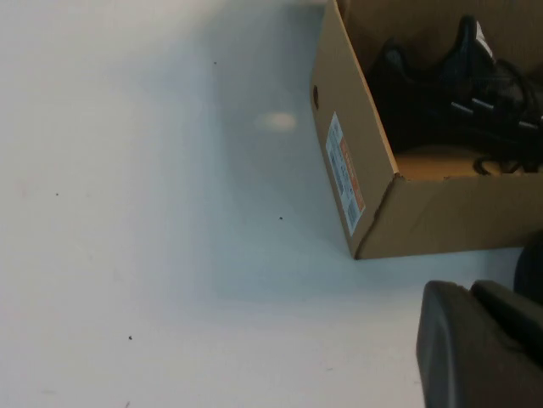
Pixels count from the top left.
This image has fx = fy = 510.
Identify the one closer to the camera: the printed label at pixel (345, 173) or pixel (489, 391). pixel (489, 391)
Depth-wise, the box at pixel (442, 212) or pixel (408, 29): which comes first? the box at pixel (442, 212)
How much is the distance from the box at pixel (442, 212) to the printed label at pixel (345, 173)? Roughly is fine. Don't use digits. ninety-one millimetres
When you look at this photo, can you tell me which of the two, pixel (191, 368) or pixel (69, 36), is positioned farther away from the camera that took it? pixel (69, 36)
